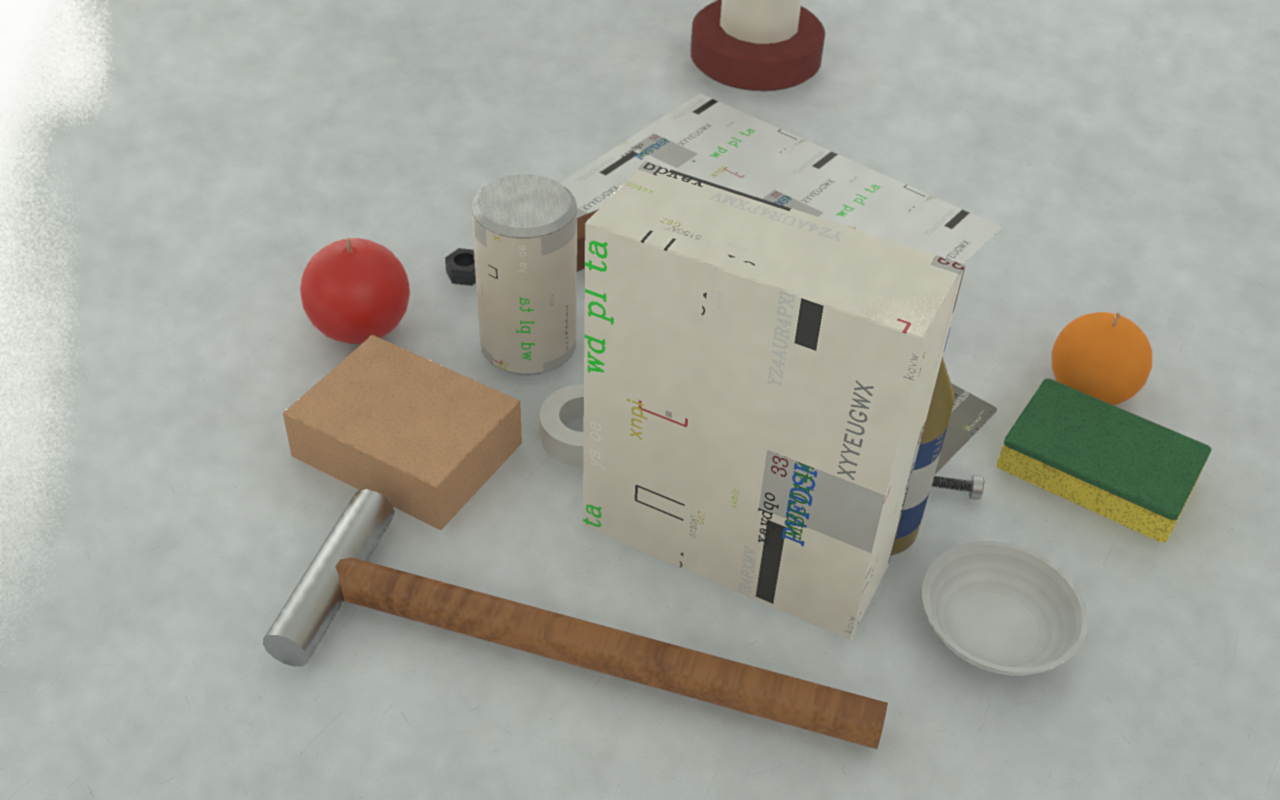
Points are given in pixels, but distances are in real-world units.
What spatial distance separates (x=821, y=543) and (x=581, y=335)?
28.7cm

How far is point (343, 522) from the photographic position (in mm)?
764

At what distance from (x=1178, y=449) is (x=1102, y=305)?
0.577ft

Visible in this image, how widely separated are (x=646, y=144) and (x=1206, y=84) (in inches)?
20.75

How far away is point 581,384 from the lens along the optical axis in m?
0.86

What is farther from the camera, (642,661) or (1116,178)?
(1116,178)

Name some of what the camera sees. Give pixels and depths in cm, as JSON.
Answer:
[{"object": "box", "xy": [405, 430], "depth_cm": 80.0}, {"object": "hammer", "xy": [544, 634], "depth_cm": 71.5}]

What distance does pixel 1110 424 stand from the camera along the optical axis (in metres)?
0.84

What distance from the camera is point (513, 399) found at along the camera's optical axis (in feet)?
2.70

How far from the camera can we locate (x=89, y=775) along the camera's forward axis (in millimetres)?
670

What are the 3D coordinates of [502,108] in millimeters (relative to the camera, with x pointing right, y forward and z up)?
(-118, 1139, 250)

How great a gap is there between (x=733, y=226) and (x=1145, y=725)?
0.35 m

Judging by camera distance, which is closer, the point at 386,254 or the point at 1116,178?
the point at 386,254

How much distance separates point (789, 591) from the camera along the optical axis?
0.74 m

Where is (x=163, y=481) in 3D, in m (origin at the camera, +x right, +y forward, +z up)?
(-0.292, 0.816, -0.050)

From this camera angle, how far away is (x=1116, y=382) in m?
0.86

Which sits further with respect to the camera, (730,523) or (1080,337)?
(1080,337)

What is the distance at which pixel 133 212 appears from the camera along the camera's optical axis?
1.01 metres
